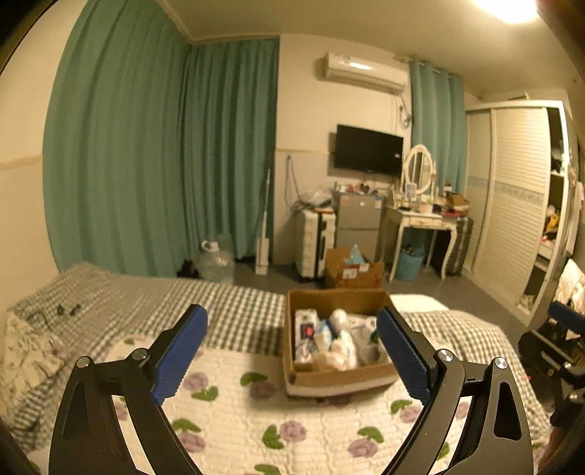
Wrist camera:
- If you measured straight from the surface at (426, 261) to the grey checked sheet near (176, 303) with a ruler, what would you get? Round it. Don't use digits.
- two hundred seventy centimetres
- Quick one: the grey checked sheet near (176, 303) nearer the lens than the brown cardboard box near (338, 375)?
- nope
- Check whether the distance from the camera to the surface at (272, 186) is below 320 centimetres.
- yep
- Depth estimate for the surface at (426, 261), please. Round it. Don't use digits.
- two hundred thirty-nine centimetres
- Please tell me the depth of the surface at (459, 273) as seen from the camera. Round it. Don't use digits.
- two hundred eight centimetres
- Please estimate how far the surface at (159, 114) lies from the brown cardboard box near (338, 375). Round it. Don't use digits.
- one hundred ninety-seven centimetres
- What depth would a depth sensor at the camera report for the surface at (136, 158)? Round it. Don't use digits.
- one hundred sixteen centimetres
